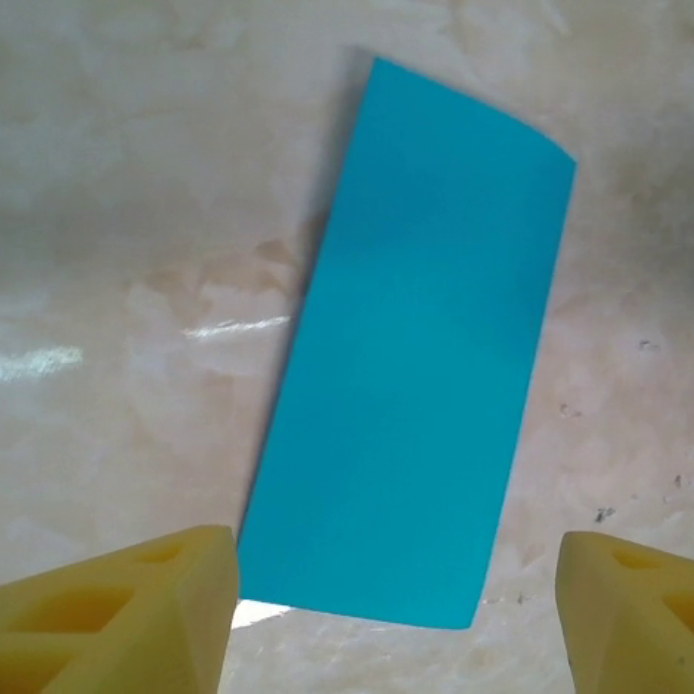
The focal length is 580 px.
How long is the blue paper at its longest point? ~20.0cm.
